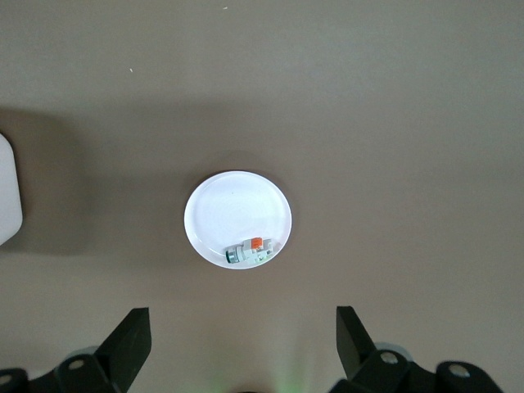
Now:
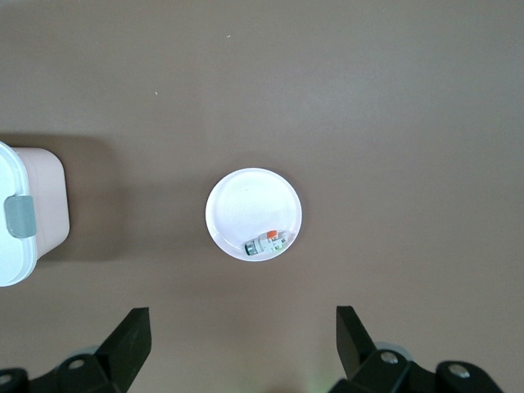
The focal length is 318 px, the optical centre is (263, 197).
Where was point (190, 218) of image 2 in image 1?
[166, 217]
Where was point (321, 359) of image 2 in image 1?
[295, 363]
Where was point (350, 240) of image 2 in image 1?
[339, 252]
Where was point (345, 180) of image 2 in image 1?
[343, 191]
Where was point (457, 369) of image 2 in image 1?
on the gripper
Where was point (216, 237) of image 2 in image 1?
[195, 241]
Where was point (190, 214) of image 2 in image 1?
[166, 213]
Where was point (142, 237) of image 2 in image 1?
[110, 233]
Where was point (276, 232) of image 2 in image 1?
[261, 241]
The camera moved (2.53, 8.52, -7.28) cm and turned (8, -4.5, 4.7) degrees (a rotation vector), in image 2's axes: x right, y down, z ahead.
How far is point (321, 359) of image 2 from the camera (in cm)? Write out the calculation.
Same point in image 1: (295, 363)
Lens distortion: small
With the camera's turn undone = (295, 363) rotated by (-8, 4.5, -4.7) degrees = (341, 422)
Parallax in y = 422 - 359 = 63 px
Pixels from centre = 422 - 197 = 225 px
Depth = (focal length * move down - pixels from centre * move ahead) / parallax = (318 * 8.52 - 225 * (-7.28)) / 63 = (2709.36 - (-1638)) / 63 = 4347.36 / 63 = 69.0 cm
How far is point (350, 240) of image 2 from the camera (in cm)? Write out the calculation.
Same point in image 1: (339, 252)
Lens distortion: small
With the camera's turn undone = (339, 252) rotated by (-8, 4.5, -4.7) degrees = (376, 293)
Parallax in y = 293 - 240 = 53 px
Pixels from centre = 293 - 197 = 96 px
Depth = (focal length * move down - pixels from centre * move ahead) / parallax = (318 * 8.52 - 96 * (-7.28)) / 53 = (2709.36 - (-698.88)) / 53 = 3408.24 / 53 = 64.3 cm
